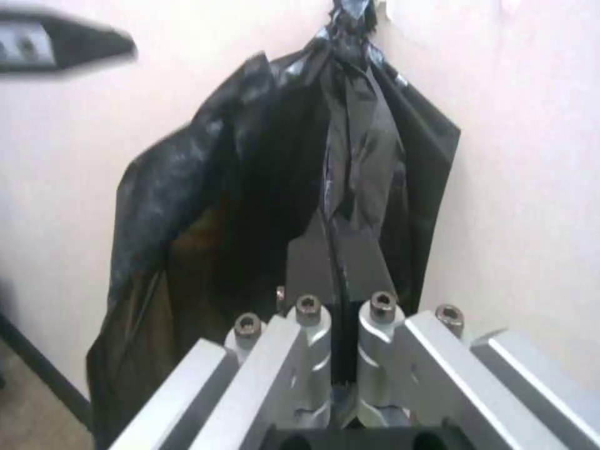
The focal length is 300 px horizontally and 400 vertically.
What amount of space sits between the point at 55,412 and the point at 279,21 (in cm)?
88.6

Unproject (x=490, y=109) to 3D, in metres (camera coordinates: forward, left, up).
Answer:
(0.318, -0.199, 0.092)

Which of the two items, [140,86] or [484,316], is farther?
[140,86]

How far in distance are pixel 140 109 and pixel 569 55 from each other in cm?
63.1

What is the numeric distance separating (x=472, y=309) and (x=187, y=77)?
49.4cm

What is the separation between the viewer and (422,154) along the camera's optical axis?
30.0 centimetres

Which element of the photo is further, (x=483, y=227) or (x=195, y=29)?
(x=195, y=29)

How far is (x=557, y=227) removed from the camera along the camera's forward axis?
302 mm

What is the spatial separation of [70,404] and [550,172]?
3.406ft

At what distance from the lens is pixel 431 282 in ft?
1.184

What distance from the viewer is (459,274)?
34.7 cm

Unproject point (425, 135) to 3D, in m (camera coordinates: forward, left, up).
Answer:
(0.298, -0.121, 0.066)

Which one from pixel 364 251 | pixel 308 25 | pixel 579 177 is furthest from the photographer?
pixel 308 25

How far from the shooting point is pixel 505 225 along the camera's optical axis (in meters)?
0.322

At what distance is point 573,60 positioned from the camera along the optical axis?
0.934 feet

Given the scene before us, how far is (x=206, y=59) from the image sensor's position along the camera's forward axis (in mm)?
488

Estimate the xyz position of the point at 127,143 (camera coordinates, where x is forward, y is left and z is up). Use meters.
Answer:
(0.604, 0.350, 0.123)

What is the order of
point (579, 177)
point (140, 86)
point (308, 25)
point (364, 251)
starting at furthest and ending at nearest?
1. point (140, 86)
2. point (308, 25)
3. point (579, 177)
4. point (364, 251)

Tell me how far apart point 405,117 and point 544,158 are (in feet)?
0.469

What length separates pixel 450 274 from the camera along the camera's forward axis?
35.1 centimetres

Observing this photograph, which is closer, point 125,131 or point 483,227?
point 483,227

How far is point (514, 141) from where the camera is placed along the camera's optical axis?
1.022 ft

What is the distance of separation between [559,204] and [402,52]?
7.86 inches
